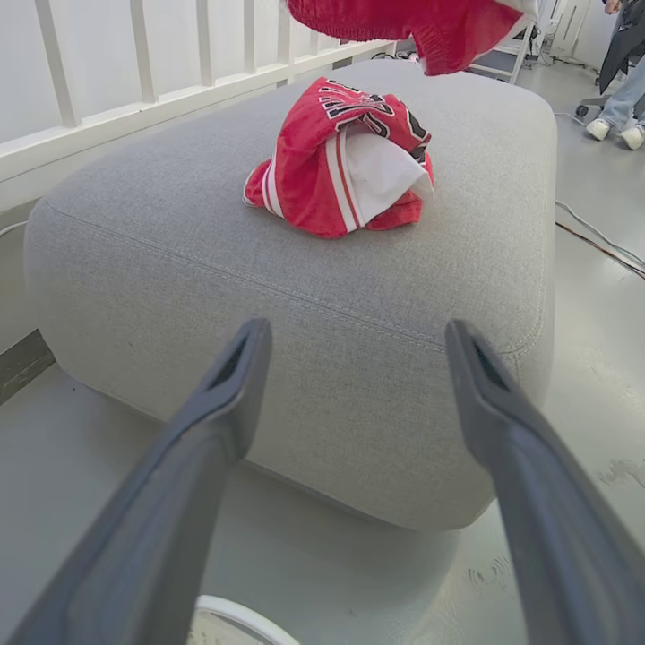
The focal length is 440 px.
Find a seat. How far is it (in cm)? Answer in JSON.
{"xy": [308, 296], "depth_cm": 35.6}
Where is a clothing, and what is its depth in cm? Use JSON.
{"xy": [345, 162], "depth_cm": 36.6}
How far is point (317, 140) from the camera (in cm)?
35.5
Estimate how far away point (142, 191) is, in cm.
41.6
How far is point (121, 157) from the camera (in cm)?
46.2
